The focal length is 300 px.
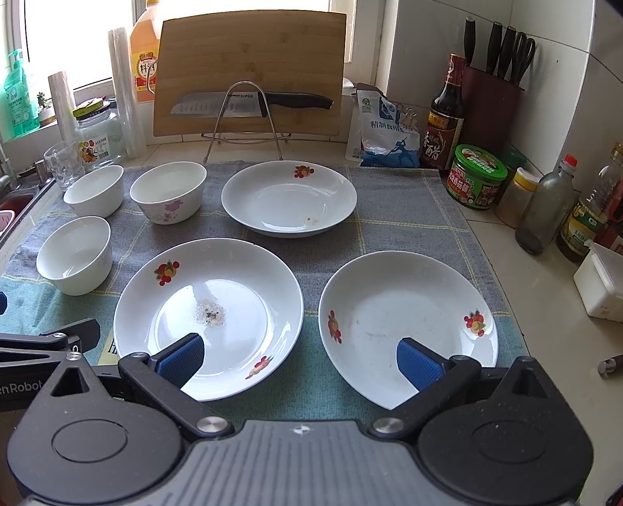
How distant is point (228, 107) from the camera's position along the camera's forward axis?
481 millimetres

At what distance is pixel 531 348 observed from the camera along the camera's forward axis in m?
0.276

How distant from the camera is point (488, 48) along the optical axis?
418 millimetres

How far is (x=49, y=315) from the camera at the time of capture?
10.00 inches

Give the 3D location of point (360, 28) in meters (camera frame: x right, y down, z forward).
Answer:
(0.115, -0.499, 0.523)

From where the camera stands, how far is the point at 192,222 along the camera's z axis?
39.2 centimetres

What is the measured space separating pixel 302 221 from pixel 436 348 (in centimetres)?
23.0

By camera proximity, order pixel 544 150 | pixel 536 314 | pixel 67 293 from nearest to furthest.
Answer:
pixel 67 293 → pixel 536 314 → pixel 544 150

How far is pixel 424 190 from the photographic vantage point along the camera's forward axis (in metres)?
0.493

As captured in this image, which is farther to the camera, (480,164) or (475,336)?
(480,164)

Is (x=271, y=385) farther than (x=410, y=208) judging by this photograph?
No

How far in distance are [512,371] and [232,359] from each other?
23.0 centimetres

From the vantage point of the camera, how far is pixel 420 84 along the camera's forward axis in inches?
20.71

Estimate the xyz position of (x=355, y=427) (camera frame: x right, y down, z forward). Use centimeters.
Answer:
(1.0, 3.6, 5.4)

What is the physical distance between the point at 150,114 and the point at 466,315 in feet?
2.284

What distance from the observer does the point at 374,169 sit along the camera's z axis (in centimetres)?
52.6

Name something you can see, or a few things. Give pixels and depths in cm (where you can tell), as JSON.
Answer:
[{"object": "tiled kitchen counter", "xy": [553, 347]}, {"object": "grey-and-teal checked towel", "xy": [392, 234], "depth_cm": 39.9}]

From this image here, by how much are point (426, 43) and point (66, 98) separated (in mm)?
771
